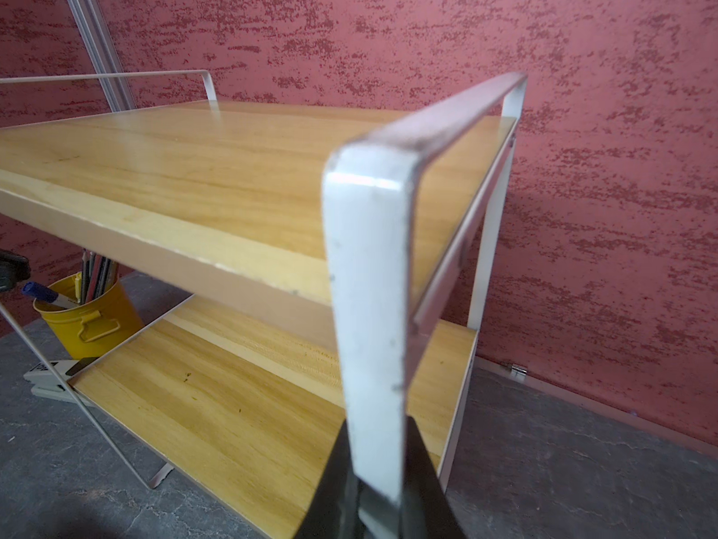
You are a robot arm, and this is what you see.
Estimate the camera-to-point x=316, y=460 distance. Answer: 202 millimeters
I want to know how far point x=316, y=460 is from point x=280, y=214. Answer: 176 millimeters
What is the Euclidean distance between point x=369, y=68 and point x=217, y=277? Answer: 373 millimeters
